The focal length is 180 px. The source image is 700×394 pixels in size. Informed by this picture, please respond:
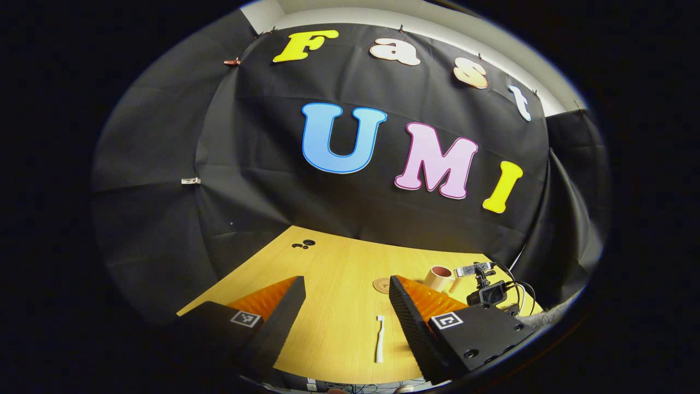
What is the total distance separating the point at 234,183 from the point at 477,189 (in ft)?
3.661

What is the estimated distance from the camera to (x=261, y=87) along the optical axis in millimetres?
552

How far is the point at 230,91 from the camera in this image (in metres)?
0.511

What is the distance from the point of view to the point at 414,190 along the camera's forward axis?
2.307 ft

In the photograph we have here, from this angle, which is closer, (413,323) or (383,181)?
(413,323)

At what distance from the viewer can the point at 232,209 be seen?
66.7 cm

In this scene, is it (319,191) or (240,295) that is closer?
(240,295)

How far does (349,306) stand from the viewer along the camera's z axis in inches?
15.53

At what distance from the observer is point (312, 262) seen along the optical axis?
0.581 metres

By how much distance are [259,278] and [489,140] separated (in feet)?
3.623

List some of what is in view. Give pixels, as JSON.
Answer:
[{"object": "toothbrush", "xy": [379, 345]}]

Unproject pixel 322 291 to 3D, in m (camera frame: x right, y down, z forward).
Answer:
(-0.078, 0.299, 0.439)

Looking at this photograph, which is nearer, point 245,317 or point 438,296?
point 245,317

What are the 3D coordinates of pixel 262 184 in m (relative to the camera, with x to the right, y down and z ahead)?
(-0.392, -0.084, 0.710)

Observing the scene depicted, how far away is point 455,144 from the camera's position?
61.7 centimetres

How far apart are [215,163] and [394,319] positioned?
90.9 centimetres

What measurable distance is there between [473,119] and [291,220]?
1045 mm

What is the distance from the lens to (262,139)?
644 millimetres
